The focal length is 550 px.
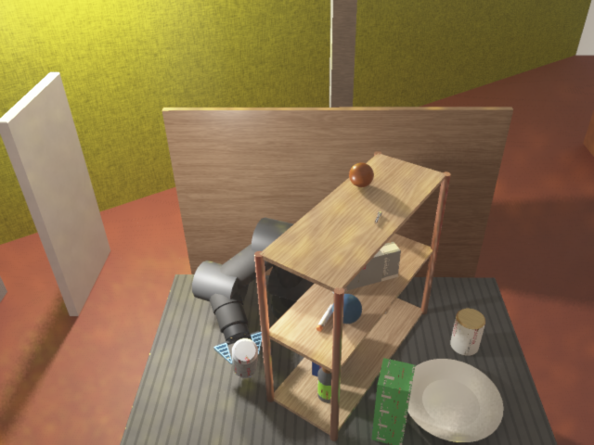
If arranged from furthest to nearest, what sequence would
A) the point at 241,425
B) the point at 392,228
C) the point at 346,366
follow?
the point at 346,366 > the point at 241,425 > the point at 392,228

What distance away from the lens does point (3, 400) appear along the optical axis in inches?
90.38

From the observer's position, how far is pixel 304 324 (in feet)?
4.049

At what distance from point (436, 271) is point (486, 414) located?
712mm

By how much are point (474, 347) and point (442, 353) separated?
0.283 ft

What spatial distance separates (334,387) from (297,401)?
0.227m

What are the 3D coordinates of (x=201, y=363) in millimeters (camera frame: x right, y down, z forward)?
(-253, 376, 1449)

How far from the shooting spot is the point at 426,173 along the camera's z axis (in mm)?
1308

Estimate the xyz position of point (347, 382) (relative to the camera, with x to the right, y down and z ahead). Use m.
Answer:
(0.128, 0.405, 1.379)

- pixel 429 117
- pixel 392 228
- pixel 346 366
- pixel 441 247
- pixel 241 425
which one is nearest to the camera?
pixel 392 228

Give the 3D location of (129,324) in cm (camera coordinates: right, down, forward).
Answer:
(-80.6, 49.4, 262.6)

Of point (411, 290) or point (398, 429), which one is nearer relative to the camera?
point (398, 429)

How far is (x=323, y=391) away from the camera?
4.296 ft

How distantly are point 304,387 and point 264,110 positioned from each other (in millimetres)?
787

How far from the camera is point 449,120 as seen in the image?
5.250 feet

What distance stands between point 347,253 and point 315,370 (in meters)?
0.443

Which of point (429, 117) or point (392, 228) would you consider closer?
point (392, 228)

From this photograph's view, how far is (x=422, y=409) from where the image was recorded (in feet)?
4.320

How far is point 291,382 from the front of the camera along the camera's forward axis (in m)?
1.383

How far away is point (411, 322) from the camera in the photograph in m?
1.540

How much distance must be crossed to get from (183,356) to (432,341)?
2.231ft

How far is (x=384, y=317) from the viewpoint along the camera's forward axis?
1.556 metres
